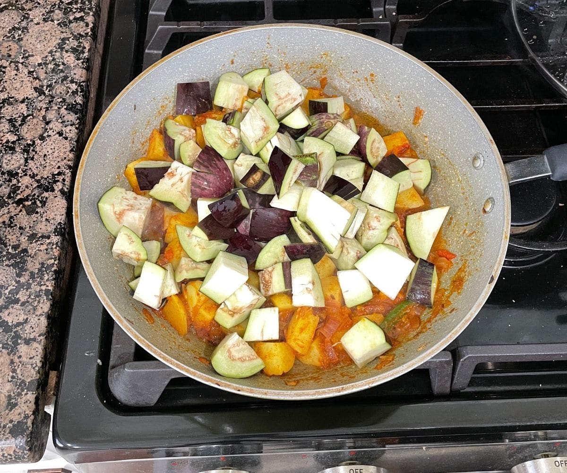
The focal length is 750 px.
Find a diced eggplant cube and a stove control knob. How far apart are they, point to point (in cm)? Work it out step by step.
Diced eggplant cube: at (385, 268), depth ≈ 55.5 cm
Stove control knob: at (353, 468), depth ≈ 52.8 cm
Difference in the image plane ≈ 14.1 cm
Depth difference = 55.5 − 52.8 = 2.7 cm
Distance = √(difference in the image plane² + depth difference²) = √(14.1² + 2.7²) = 14.4 cm
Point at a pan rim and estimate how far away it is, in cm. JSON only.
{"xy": [283, 391], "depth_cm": 47.8}
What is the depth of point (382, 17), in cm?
65.9
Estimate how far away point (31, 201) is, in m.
0.57
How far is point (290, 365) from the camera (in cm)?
53.7
